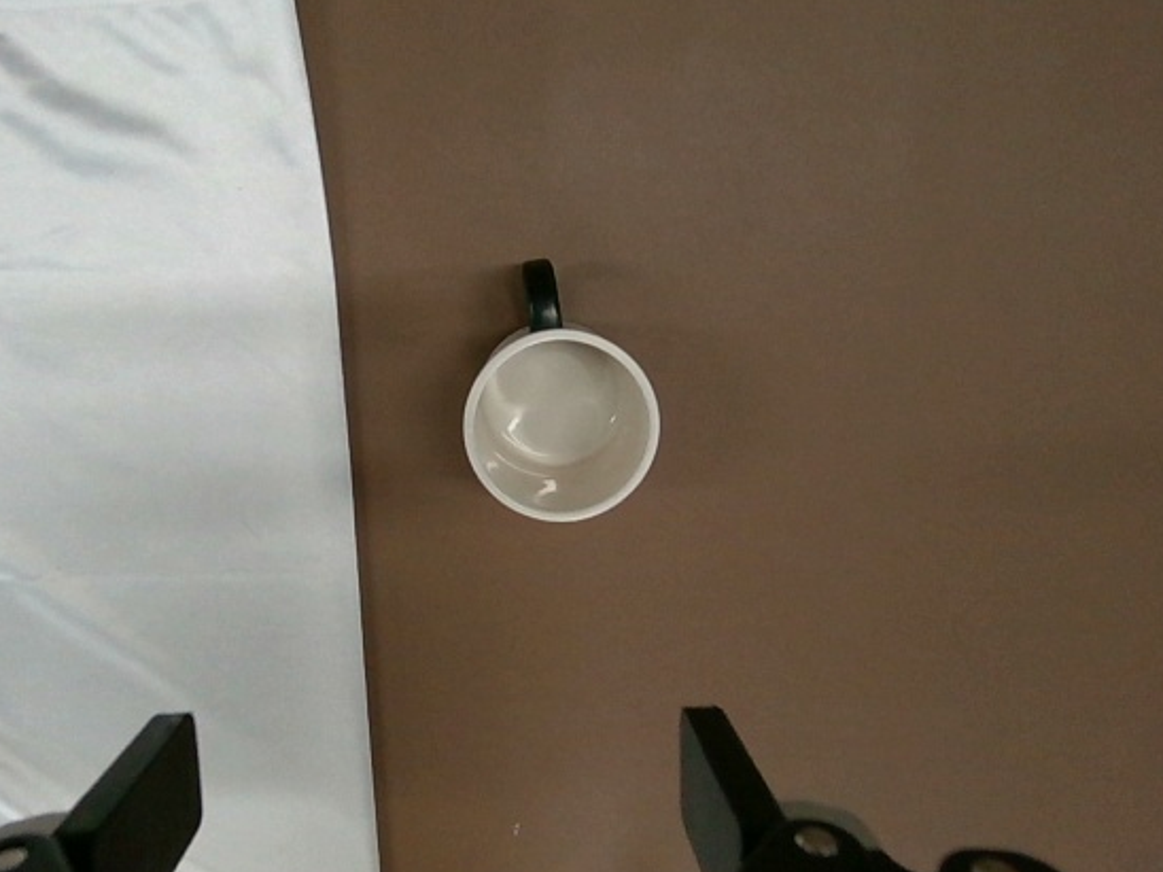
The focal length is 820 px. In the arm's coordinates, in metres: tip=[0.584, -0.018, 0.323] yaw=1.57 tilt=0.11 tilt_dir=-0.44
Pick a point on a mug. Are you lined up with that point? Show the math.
Mug: pixel (561, 423)
Where the gripper would land: (495, 410)
Offset right in the picture ≈ 0.038 m
Offset up in the picture ≈ -0.009 m
Picture right, in the arm's axes = (cos(yaw), sin(yaw)) = (cos(1.57), sin(1.57)) = (0.001, 1.000)
Picture up, in the arm's axes = (-sin(yaw), cos(yaw)) = (-1.000, 0.001)
Move = offset right * picture right + offset up * picture up = 0.038 * (0.001, 1.000) + (-0.009) * (-1.000, 0.001) = (0.009, 0.038) m
Goal = tip + move = (0.584, -0.018) + (0.009, 0.038) = (0.593, 0.020) m
Length of the move = sqrt(0.009^2 + 0.038^2) = 0.039 m
Lined up (within 0.02 m)? 0.039 >= 0.02, so no
